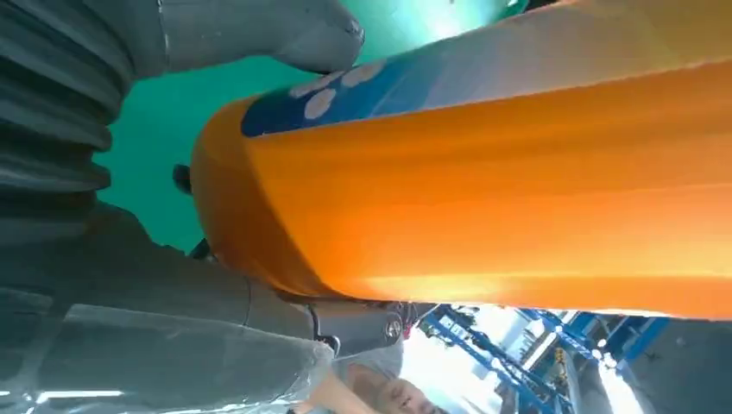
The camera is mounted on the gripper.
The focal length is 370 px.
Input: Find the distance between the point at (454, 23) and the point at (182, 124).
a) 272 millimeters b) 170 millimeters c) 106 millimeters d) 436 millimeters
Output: d)
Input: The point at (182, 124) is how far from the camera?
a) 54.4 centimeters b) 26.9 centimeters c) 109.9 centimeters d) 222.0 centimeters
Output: b)
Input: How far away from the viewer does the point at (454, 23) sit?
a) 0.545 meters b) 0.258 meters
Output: a)
